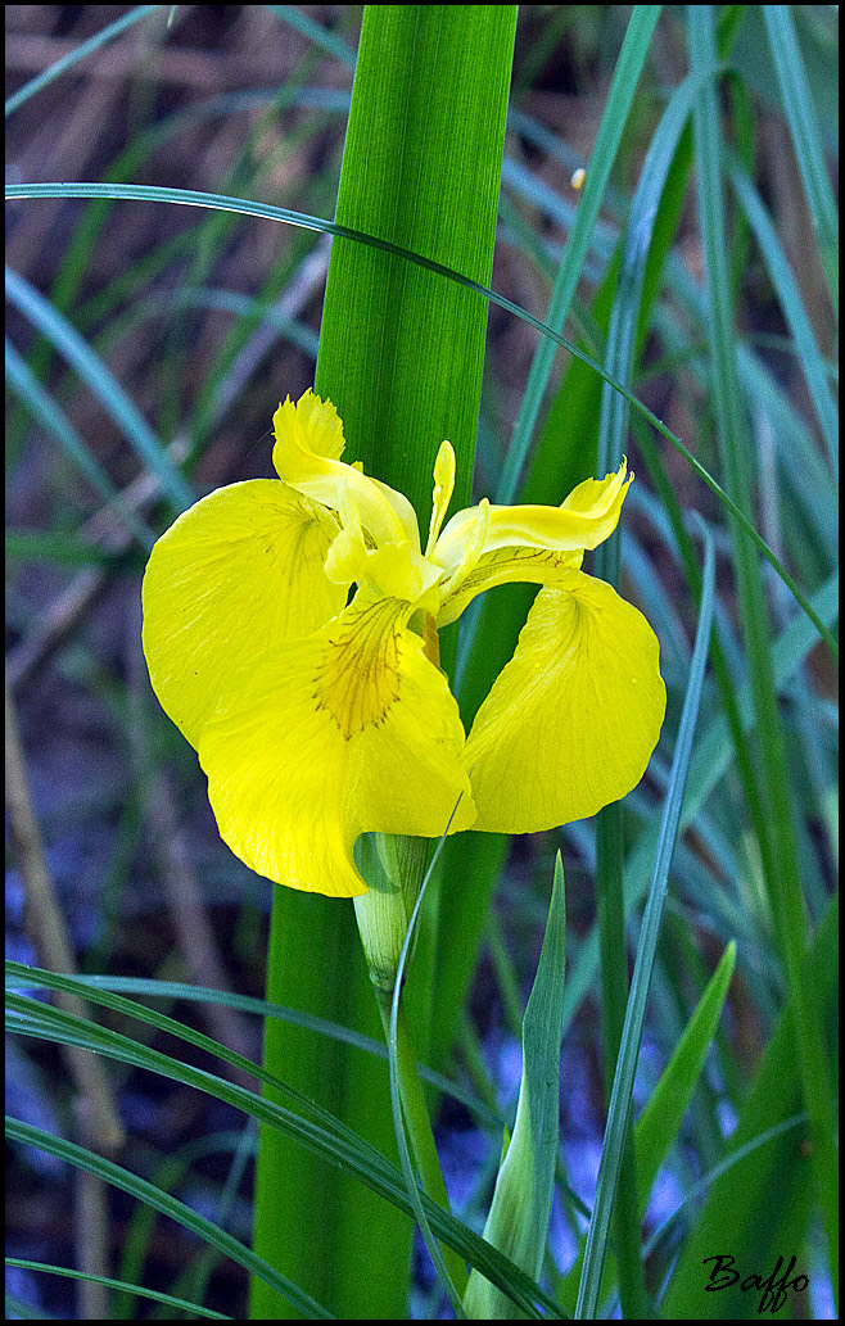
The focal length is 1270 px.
[request] how far away is the yellow petal at (337, 751) from the camera in this shot
Reply in plain English.
[reply] I'd estimate 7.7 inches.
[request] Estimate depth: pixel (403, 864). Reply in plain English.
[reply] 8.2 inches, roughly.
[request] depth of pixel (310, 679)
Reply in plain English.
[reply] About 7.6 inches.
[request] Next, the distance between the yellow petal at (337, 751) and pixel (310, 679). Reply in plain English.
[reply] The distance is about 0.5 inches.
[request] Quick sanity check: pixel (358, 435) more than 13 inches out from the camera? True or false?
[reply] false
[request] Does pixel (600, 627) fall at a range of less than 20 inches from the camera? True or false?
[reply] true
